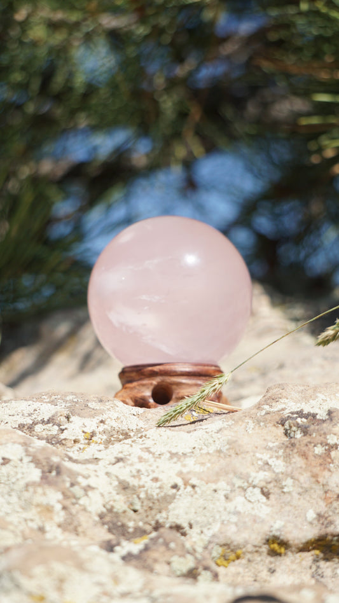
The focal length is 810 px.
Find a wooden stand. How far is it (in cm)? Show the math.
Position in the image: (165, 383)
Edge pixels: (115, 394), (222, 371)
Apparent span = sqrt((222 - 115)^2 + (394 - 371)^2) = 109 px
Physical span: about 5.0 cm
Depth = focal length * physical span / apparent span = 810 * 5.0 / 109 = 37.2 cm
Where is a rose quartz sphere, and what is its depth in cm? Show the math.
Position in the image: (170, 293)
Edge pixels: (88, 298), (251, 288)
Apparent span = sqrt((251 - 88)^2 + (298 - 288)^2) = 163 px
Physical span: about 7.5 cm
Depth = focal length * physical span / apparent span = 810 * 7.5 / 163 = 37.3 cm
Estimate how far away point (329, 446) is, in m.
0.286
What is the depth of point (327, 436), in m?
0.288
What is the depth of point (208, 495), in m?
0.276
